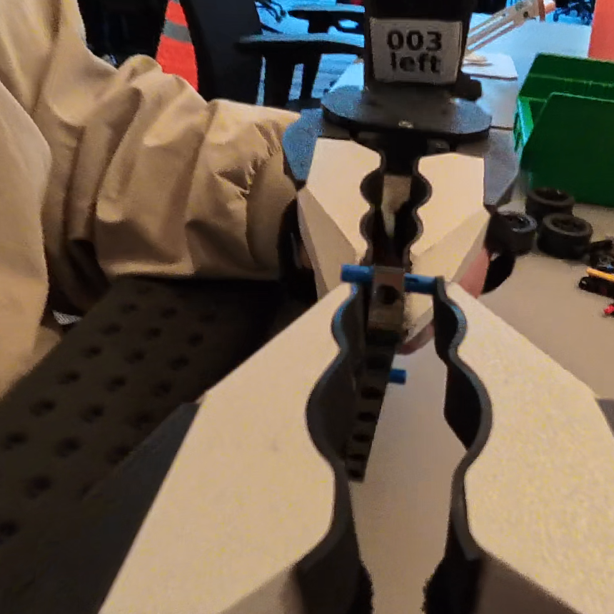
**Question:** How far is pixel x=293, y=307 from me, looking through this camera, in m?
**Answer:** about 0.398 m

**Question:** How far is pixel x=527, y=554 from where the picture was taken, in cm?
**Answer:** about 6.4 cm

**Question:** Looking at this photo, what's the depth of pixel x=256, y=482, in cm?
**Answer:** about 8.1 cm

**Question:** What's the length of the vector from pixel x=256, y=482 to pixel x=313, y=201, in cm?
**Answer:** about 12.2 cm

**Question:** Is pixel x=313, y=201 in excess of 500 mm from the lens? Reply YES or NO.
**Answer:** NO

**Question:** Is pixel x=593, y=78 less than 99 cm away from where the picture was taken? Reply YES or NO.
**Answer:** YES

